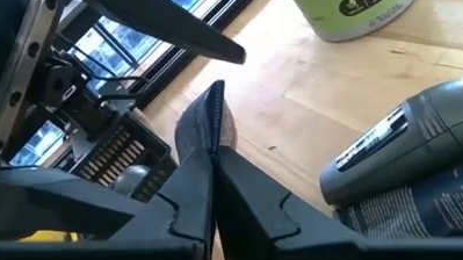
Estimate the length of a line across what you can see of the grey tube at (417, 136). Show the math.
Real span ≈ 4.0 cm
Opposite edges: (405, 101), (431, 173)
Span in the image = √((431 - 405)² + (173 - 101)²) = 77 px
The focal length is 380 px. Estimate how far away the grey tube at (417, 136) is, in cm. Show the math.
Depth = focal length · real span / span in the image = 380 · 4.0 / 77 = 19.7 cm
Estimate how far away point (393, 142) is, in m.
0.201
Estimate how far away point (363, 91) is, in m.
0.298
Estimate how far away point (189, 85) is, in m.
0.534
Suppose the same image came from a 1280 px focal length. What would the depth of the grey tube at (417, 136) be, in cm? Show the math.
Depth = focal length · real span / span in the image = 1280 · 4.0 / 77 = 66.5 cm
